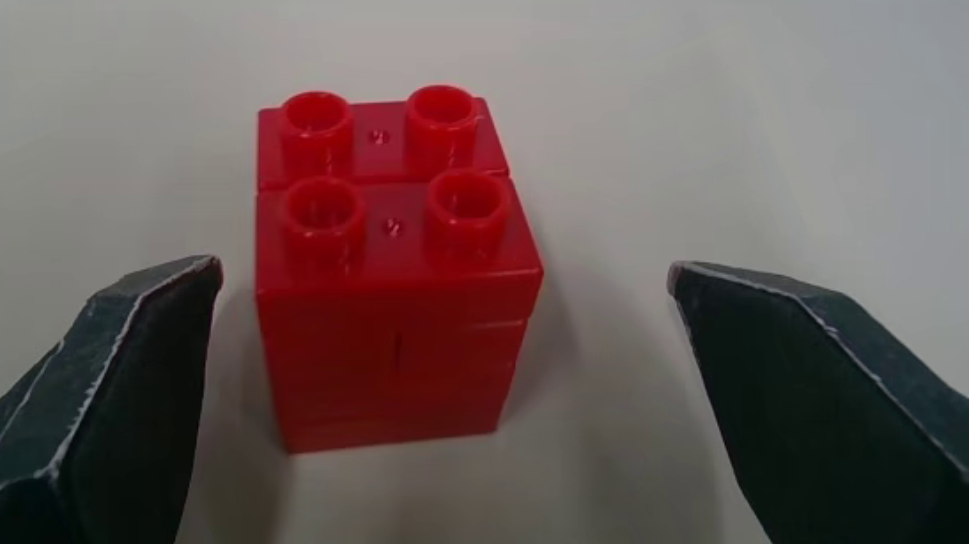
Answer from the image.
Query: Find the true width of the red cube at (395, 293). Report lengths in centimeters.
Result: 3.3
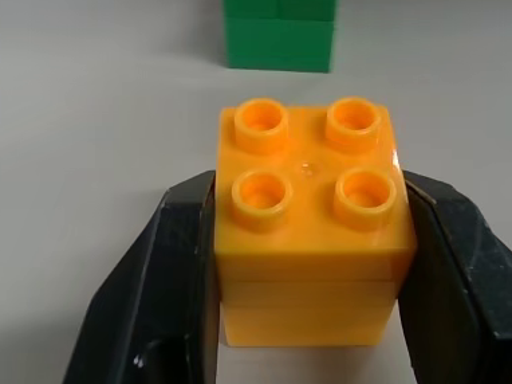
Query: Find the true width of the orange-yellow cube at (311, 219). Report lengths in centimeters.
Result: 3.0
